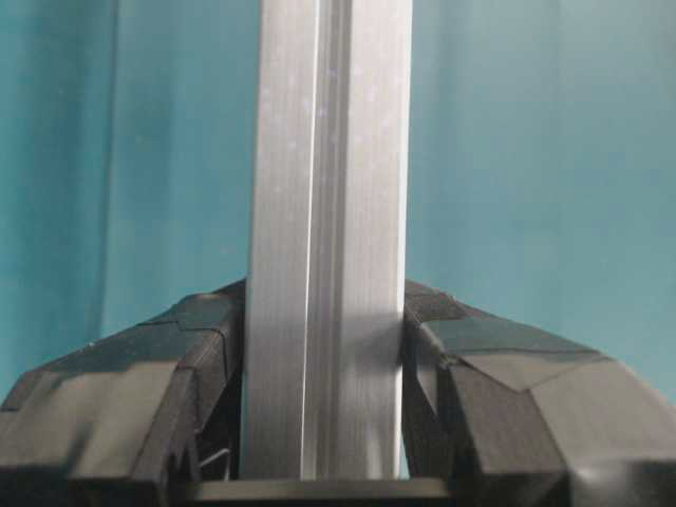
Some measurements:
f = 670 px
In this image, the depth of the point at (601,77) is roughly 0.527m.
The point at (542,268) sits 0.509m from the camera.
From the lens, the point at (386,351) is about 0.123m away.
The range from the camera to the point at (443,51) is 0.527m.
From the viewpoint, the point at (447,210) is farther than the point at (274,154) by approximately 0.391m.
